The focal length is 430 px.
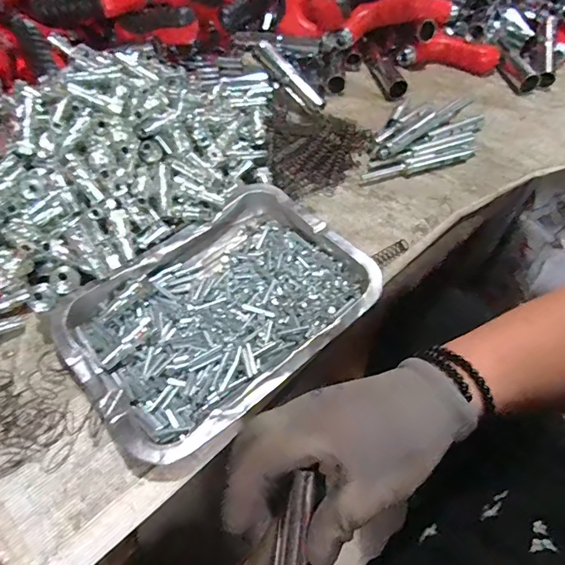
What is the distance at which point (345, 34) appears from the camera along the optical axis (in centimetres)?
63.3

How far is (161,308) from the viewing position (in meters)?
0.396

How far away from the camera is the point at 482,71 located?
66.1cm

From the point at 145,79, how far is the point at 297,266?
0.272 meters

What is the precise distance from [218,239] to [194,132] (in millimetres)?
126

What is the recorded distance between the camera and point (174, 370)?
0.352 meters

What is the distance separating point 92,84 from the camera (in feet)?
1.479

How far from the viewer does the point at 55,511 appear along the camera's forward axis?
30.6 centimetres

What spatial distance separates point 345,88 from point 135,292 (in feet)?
1.460

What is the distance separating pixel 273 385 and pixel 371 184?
28.2 centimetres

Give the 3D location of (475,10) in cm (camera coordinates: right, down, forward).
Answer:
(30.2, -42.5, 67.8)

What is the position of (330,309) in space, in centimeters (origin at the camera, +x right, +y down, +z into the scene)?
(4.3, 2.4, 39.1)

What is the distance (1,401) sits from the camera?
339 millimetres

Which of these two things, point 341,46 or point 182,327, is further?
point 341,46

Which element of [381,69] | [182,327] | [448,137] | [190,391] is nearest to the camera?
[190,391]

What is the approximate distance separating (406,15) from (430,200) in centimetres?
31.9

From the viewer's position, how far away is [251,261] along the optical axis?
428 mm

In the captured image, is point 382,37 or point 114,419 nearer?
point 114,419

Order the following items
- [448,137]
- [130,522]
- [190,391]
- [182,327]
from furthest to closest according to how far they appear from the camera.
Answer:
[448,137]
[182,327]
[190,391]
[130,522]

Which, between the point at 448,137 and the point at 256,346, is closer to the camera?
the point at 256,346

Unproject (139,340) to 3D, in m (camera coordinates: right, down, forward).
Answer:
(-0.119, 0.048, 0.361)

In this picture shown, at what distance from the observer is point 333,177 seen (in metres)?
0.514

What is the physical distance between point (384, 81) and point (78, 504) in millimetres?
621
